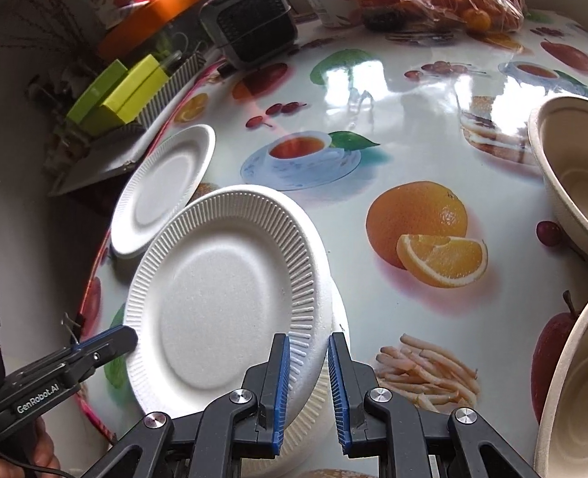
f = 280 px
Input: please estimate depth for the surface at (143, 430)
I need it in cm.
Output: 5.7 cm
Input: Report the depth value at the surface at (497, 316). I need it in cm.
Output: 11.7 cm
Input: Compute the depth of the surface at (397, 80) in camera coordinates. I need it in cm.
Output: 23.2 cm
Input: Of the two, the surface at (119, 187) and the surface at (102, 308), which is closest to the camera?
Output: the surface at (102, 308)
Input: The surface at (190, 107) and the surface at (333, 341): which one is nearer to the camera?
Output: the surface at (333, 341)
Input: How far are the surface at (190, 107) and the surface at (497, 316) from each other (cm)?
Output: 45.5 cm
